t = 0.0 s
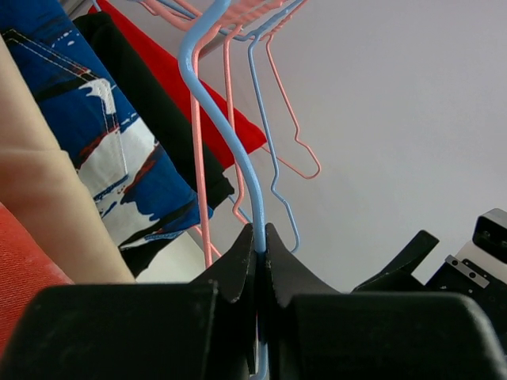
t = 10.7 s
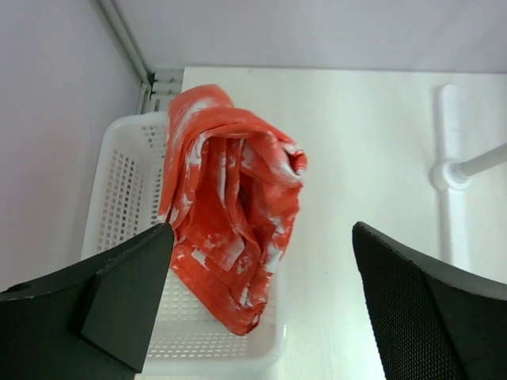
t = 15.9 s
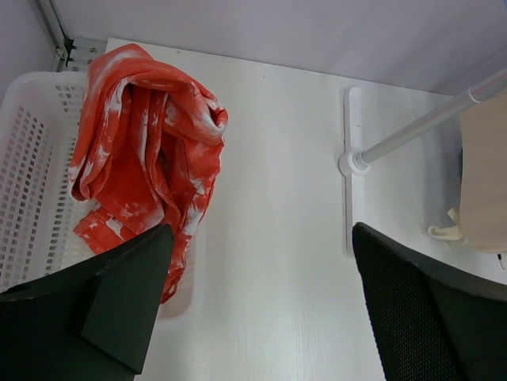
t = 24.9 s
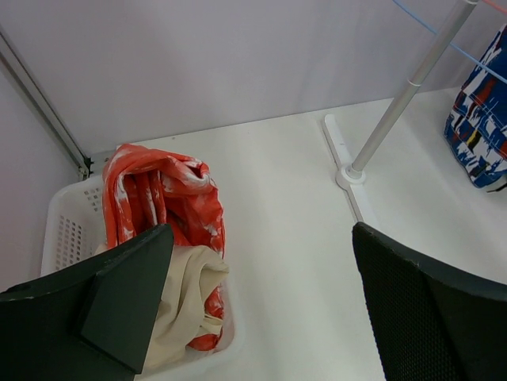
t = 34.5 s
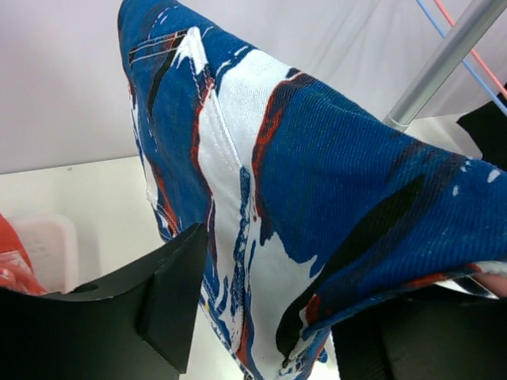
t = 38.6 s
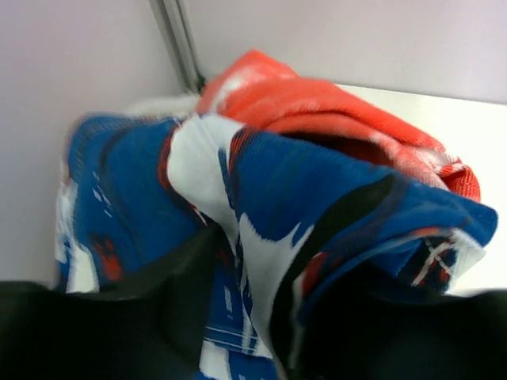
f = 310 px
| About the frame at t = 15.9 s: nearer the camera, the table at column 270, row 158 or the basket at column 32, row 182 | basket |
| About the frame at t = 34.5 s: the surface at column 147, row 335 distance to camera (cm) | 7.5 |
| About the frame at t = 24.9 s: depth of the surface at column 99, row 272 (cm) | 8.8 |
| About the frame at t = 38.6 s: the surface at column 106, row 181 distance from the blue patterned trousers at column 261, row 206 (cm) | 11.1 |
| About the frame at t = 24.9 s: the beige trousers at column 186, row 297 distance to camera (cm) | 37.3 |
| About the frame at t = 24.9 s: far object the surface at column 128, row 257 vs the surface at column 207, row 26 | surface at column 207, row 26 |
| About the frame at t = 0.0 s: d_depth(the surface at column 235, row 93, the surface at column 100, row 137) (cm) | 33.4 |
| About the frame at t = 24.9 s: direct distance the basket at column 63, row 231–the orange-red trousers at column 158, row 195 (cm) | 22.3 |
